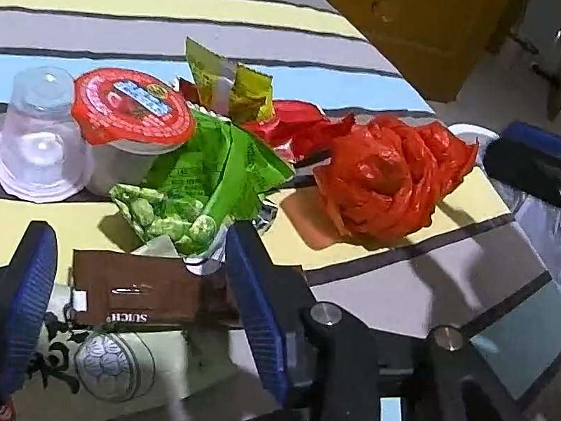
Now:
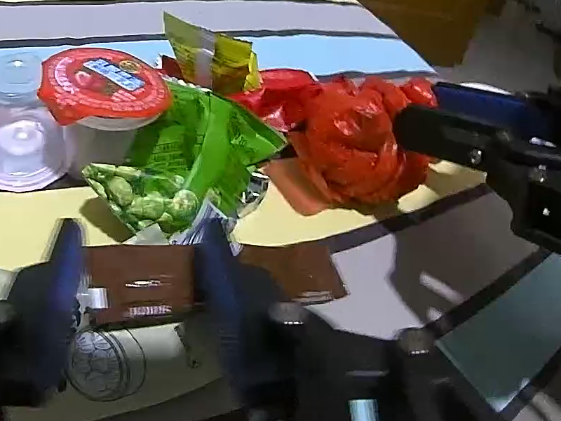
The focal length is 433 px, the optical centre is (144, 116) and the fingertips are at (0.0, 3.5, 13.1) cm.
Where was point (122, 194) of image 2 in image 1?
[144, 215]
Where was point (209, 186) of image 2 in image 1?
[226, 212]
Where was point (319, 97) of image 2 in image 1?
[346, 138]
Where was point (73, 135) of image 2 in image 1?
[96, 152]
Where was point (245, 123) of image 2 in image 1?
[258, 153]
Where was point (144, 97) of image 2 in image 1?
[172, 123]
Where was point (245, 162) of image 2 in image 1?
[257, 190]
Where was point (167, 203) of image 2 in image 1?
[187, 227]
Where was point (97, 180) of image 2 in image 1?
[122, 200]
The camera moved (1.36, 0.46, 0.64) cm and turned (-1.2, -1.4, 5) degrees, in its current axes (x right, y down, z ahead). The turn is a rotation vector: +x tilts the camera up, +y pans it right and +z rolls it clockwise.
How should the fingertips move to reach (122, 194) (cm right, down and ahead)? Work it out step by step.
Match in image 1: (144, 215)
Lens distortion: small
Corrected for the turn = (144, 215) rotated by (1.2, 1.4, -5) degrees = (163, 205)
Shift in x = 163 - 122 = 41 px
Pixels from centre = 163 - 144 = 19 px
Depth = (focal length * move right - pixels from centre * move ahead) / shift = (433 * 1.36 - 19 * 0.64) / 41 = (588.88 - 12.16) / 41 = 576.72 / 41 = 14.1 cm
Right of the camera = (x - centre x) * depth / focal length = (122 - 144) * 14.1 / 433 = -0.7 cm
Down from the camera = (y - centre y) * depth / focal length = (194 - 116) * 14.1 / 433 = 2.5 cm
Offset = (right, down, depth) - fingertips = (-0.7, 2.5, 14.1) - (0.0, 3.5, 13.1) = (-0.7, -1.0, 1.0) cm
Would the fingertips close on that exact spot? maybe
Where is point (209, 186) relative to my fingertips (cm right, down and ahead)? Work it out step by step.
Match in image 1: (226, 212)
Lens distortion: small
Corrected for the turn = (226, 212) rotated by (1.2, 1.4, -5) degrees = (244, 195)
Shift in x = 244 - 209 = 35 px
Pixels from centre = 244 - 144 = 100 px
Depth = (focal length * move right - pixels from centre * move ahead) / shift = (433 * 1.36 - 100 * 0.64) / 35 = (588.88 - 64) / 35 = 524.88 / 35 = 15.0 cm
Right of the camera = (x - centre x) * depth / focal length = (209 - 144) * 15.0 / 433 = 2.3 cm
Down from the camera = (y - centre y) * depth / focal length = (186 - 116) * 15.0 / 433 = 2.4 cm
Offset = (right, down, depth) - fingertips = (2.3, 2.4, 15.0) - (0.0, 3.5, 13.1) = (2.3, -1.1, 1.9) cm
Would the fingertips close on that exact spot? no
